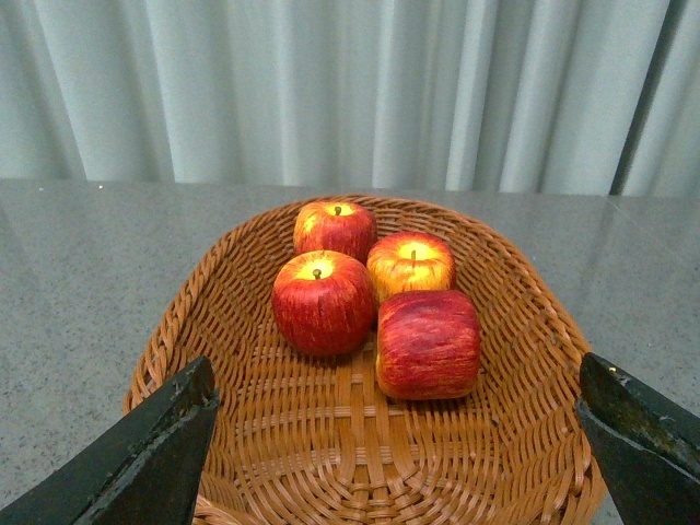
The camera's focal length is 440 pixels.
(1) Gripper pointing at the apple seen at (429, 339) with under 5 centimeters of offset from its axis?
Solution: nope
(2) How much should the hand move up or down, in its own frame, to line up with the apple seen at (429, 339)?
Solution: down by 8.7 centimeters
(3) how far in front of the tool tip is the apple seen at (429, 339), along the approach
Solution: about 11.5 centimeters
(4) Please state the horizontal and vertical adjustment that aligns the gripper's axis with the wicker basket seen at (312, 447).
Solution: left by 3.0 centimeters, then down by 14.2 centimeters
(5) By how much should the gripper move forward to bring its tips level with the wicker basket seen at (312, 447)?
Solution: about 8.6 centimeters
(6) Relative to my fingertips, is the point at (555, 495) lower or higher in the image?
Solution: lower
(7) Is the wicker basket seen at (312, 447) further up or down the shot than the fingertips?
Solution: down
